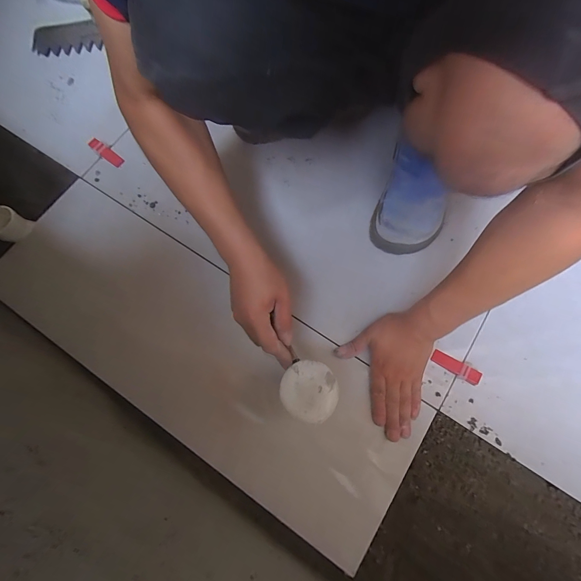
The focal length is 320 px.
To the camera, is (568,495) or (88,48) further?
(88,48)

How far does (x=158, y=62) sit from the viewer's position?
24.8cm

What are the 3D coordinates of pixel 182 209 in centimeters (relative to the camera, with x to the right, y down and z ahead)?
(-19.8, -14.8, 57.9)

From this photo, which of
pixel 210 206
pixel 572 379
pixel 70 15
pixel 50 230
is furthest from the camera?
pixel 70 15

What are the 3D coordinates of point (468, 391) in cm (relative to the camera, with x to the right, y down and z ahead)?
(27.2, 15.5, 48.2)

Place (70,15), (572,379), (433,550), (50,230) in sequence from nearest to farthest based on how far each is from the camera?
(433,550) < (572,379) < (50,230) < (70,15)

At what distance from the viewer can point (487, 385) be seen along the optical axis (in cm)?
48.5

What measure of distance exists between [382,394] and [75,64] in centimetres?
91.8

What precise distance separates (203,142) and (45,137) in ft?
1.526

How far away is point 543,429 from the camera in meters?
0.472

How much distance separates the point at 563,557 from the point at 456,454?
0.179m

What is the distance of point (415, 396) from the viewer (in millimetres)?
470

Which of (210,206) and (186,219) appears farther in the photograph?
(186,219)

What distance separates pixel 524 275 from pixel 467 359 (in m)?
0.226

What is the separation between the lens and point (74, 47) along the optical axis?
0.699 meters

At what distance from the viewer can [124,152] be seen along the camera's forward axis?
0.612 meters

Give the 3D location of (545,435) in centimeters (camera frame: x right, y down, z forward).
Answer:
(37.9, 21.5, 46.9)

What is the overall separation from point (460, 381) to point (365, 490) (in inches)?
8.50

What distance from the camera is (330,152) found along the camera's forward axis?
1.986 ft

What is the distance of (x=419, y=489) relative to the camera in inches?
17.82

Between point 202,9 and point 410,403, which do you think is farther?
point 410,403

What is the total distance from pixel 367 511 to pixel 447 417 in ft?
0.583

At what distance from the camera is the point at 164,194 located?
589mm
